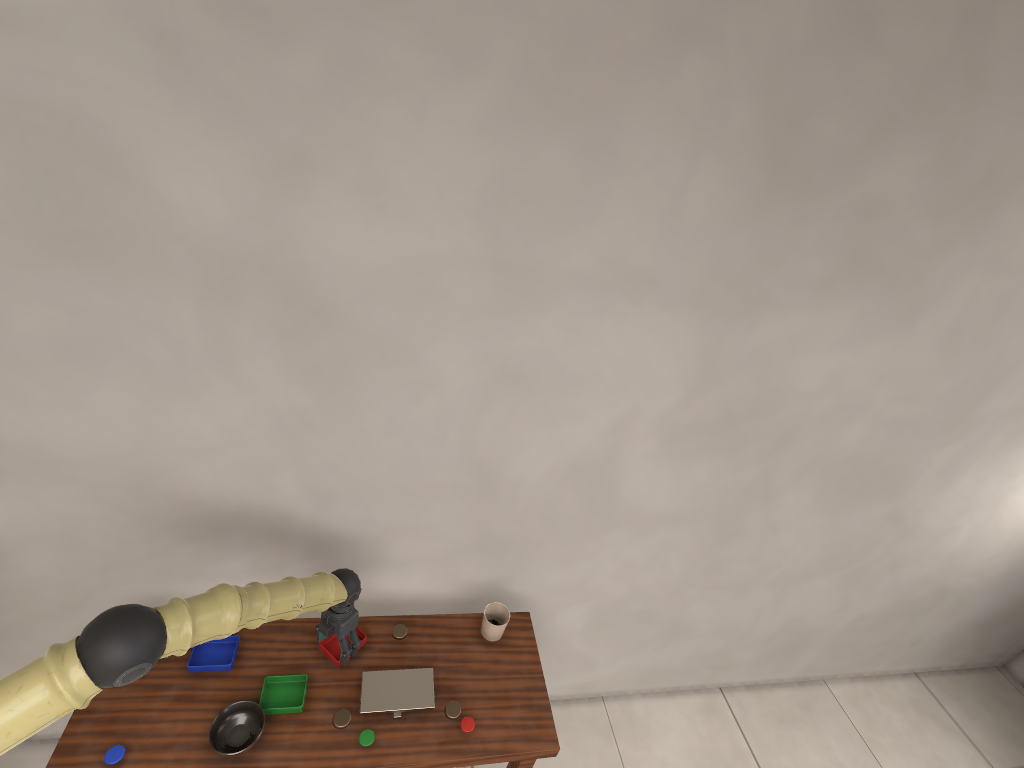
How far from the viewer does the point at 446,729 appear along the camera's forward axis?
125.6 cm

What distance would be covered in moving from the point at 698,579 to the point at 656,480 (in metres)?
0.59

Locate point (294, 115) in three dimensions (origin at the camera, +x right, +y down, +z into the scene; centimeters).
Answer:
(-37.5, -46.3, 88.3)

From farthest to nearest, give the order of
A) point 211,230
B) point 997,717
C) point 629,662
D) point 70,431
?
point 997,717 → point 629,662 → point 70,431 → point 211,230

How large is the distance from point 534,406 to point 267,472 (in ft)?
2.26

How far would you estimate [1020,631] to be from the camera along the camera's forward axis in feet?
8.70

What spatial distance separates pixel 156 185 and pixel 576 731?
230.3 centimetres

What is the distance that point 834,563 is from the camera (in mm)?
1975

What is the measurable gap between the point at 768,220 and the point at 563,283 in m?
0.48

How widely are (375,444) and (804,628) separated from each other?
2070mm

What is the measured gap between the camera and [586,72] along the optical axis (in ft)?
3.04

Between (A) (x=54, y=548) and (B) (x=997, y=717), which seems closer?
(A) (x=54, y=548)

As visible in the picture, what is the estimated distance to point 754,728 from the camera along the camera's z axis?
225.5 centimetres

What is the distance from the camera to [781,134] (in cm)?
104.7

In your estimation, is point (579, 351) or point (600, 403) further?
point (600, 403)

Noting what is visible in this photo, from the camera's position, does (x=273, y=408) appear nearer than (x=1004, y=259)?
Yes

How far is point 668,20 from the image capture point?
0.90m

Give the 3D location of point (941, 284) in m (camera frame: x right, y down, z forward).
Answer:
(1.116, -0.259, 1.330)

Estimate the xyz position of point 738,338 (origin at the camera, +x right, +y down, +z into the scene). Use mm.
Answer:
(579, -116, 1309)

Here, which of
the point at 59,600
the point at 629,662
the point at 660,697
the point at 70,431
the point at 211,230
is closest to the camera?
the point at 211,230

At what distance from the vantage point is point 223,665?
1247 millimetres

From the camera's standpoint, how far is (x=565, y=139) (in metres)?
0.98

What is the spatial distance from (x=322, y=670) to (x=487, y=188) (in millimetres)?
1238
